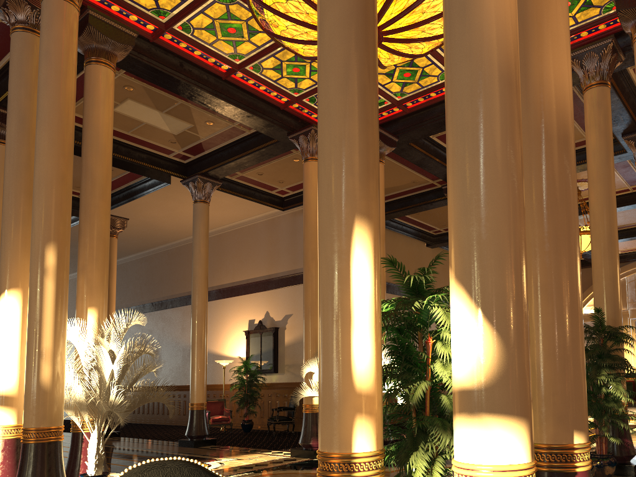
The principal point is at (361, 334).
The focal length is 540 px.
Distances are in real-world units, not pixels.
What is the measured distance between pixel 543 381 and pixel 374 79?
6.37 ft

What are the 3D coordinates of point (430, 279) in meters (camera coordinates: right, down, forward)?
(0.44, -0.35, 3.44)

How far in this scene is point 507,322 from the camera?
2311mm

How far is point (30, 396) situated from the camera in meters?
5.23

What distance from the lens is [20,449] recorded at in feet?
19.0

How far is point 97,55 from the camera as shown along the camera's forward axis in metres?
6.77

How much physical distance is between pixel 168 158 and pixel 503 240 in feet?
35.9

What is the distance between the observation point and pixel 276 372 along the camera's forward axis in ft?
49.7

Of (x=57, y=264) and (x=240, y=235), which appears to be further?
(x=240, y=235)

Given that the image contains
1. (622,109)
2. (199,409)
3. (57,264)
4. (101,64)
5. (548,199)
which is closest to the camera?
(548,199)

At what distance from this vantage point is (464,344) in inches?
93.1

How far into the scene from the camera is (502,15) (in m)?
2.44

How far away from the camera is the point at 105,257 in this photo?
6673 millimetres

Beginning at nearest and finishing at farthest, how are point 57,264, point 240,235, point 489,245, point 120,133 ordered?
point 489,245, point 57,264, point 120,133, point 240,235

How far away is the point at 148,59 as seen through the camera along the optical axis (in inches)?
304

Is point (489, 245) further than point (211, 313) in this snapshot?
No

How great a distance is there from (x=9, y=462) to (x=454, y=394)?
17.6 feet

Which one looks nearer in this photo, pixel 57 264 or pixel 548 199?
pixel 548 199

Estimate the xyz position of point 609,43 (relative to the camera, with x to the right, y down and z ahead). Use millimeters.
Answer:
(3347, -3974, 7377)

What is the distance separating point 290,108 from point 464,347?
8506 millimetres

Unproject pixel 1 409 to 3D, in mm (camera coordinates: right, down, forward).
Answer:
(-3797, 794, 5728)

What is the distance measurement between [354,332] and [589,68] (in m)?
6.86

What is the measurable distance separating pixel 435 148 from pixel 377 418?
961 cm
